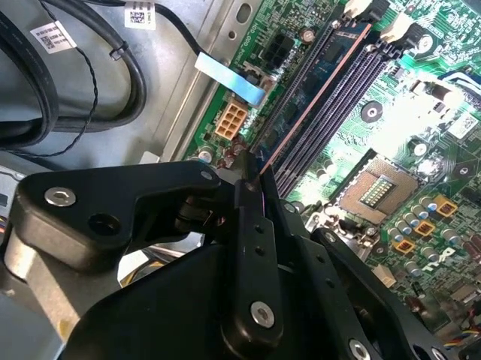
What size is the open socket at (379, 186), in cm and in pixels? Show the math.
Physical span ≈ 4.0 cm
Opposite edges: (361, 217), (393, 164)
Span in pixels = √((393 − 361)² + (217 − 164)²) = 62 px
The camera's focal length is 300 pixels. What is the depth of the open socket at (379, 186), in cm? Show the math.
Distance from the camera = focal length × physical span / span in pixels = 300 × 4.0 / 62 = 19.4 cm
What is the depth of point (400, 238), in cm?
19.9
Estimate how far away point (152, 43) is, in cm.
15.9
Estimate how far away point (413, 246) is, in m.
0.20
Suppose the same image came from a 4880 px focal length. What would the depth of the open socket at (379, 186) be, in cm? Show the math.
Distance from the camera = focal length × physical span / span in pixels = 4880 × 4.0 / 62 = 314.8 cm
